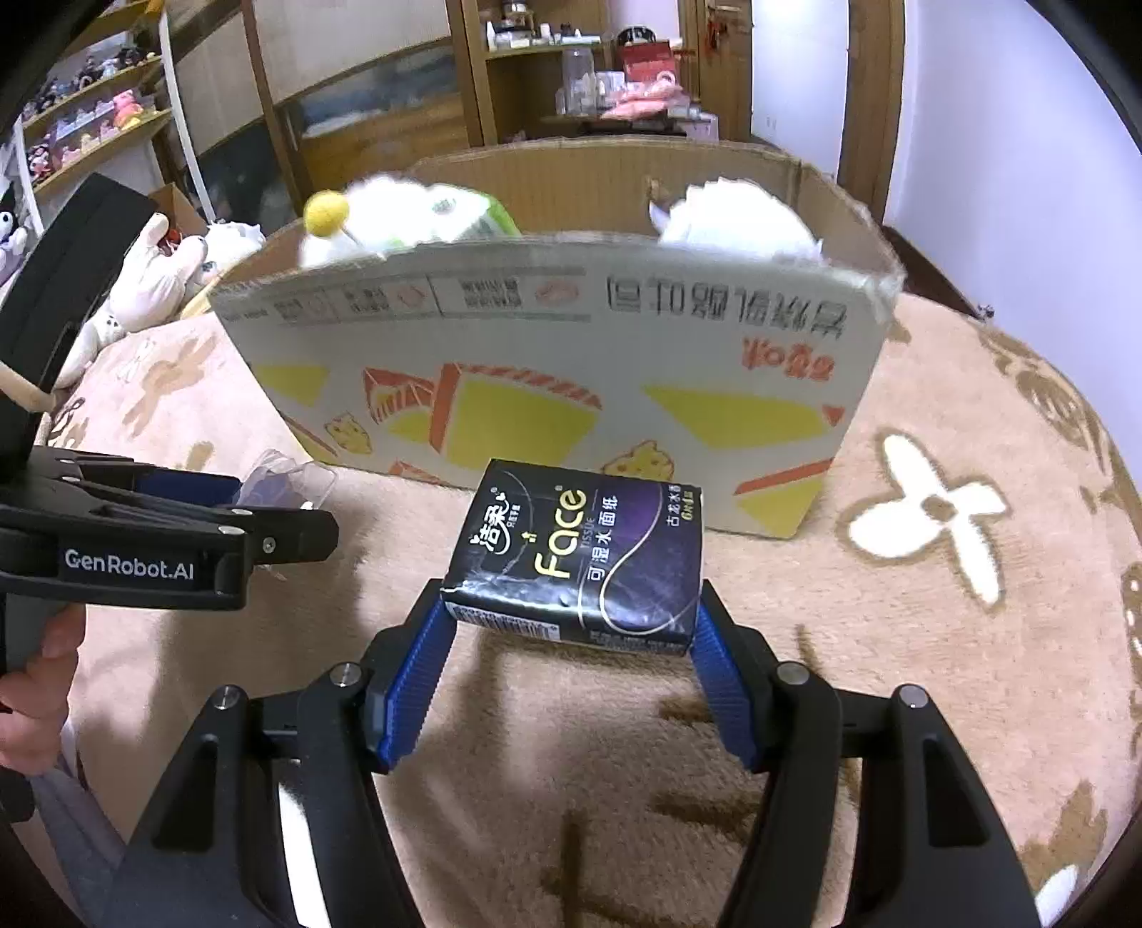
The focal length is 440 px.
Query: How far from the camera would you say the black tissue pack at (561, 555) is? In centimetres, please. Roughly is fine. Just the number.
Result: 11
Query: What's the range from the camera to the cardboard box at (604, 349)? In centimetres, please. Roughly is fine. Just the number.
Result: 11
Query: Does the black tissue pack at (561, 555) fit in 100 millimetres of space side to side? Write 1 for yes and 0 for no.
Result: 1
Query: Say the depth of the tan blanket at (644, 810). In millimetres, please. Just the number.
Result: 104
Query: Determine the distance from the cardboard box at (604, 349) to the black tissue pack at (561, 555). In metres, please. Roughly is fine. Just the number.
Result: 0.05
